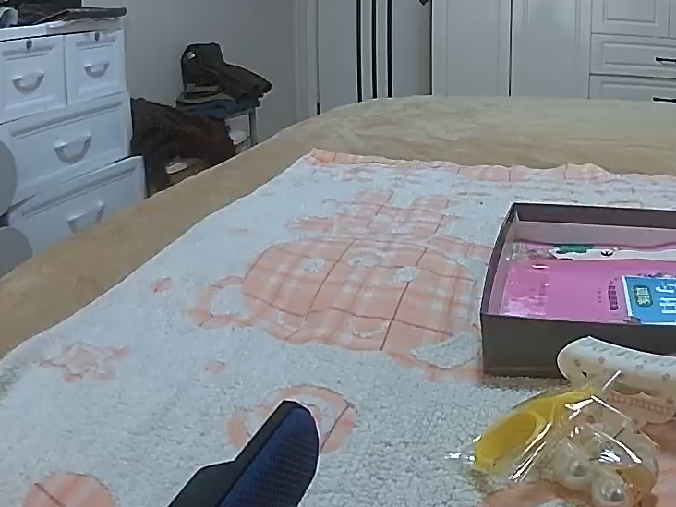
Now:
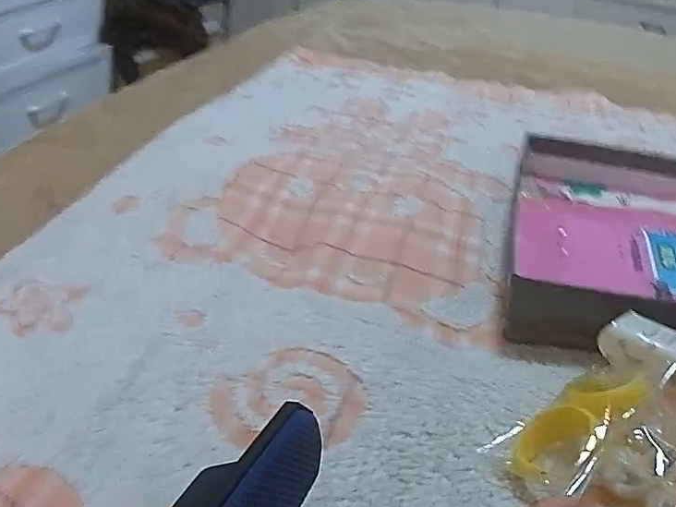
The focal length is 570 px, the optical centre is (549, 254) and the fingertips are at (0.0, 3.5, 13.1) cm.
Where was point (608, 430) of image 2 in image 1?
[552, 427]
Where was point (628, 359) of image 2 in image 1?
[583, 375]
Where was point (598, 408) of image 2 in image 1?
[544, 410]
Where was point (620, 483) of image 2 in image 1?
[569, 475]
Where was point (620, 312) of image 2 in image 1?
[578, 336]
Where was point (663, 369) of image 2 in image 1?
[608, 377]
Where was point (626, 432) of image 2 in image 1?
[569, 428]
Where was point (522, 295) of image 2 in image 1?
[494, 331]
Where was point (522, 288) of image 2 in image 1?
[493, 324]
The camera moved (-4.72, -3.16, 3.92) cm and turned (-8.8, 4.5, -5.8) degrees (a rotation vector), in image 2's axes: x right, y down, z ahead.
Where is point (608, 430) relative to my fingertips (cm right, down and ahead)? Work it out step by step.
Match in image 1: (552, 427)
Lens distortion: small
Corrected for the turn = (552, 427) rotated by (8.8, -4.5, 5.8) degrees = (495, 333)
Parallax in x = 495 - 608 = -113 px
Pixels from centre = 495 - 549 = -54 px
Depth = (focal length · move right - pixels from centre · move ahead) / parallax = (570 · (-4.72) - (-54) · 3.92) / (-113) = (-2690.4 - (-211.68)) / (-113) = -2478.72 / (-113) = 21.9 cm
Right of the camera ≈ 2.3 cm
Down from the camera ≈ 7.0 cm
Offset = (right, down, depth) - fingertips = (2.3, 7.0, 21.9) - (0.0, 3.5, 13.1) = (2.3, 3.5, 8.8) cm
Is that point where the fingertips would close? no
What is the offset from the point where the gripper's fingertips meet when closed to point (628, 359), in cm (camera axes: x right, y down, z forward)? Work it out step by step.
Match in image 1: (583, 375)
Lens distortion: small
Corrected for the turn = (583, 375) rotated by (8.8, -4.5, 5.8) degrees = (530, 286)
Parallax in x = 530 - 628 = -98 px
Pixels from centre = 530 - 549 = -19 px
Depth = (focal length · move right - pixels from centre · move ahead) / parallax = (570 · (-4.72) - (-19) · 3.92) / (-98) = (-2690.4 - (-74.48)) / (-98) = -2615.92 / (-98) = 26.7 cm
Right of the camera = (x - centre x) · depth / focal length = (628 - 549) · 26.7 / 570 = 3.7 cm
Down from the camera = (y - centre y) · depth / focal length = (359 - 254) · 26.7 / 570 = 4.9 cm
Offset = (right, down, depth) - fingertips = (3.7, 4.9, 26.7) - (0.0, 3.5, 13.1) = (3.7, 1.4, 13.6) cm
Is that point where the fingertips would close? no
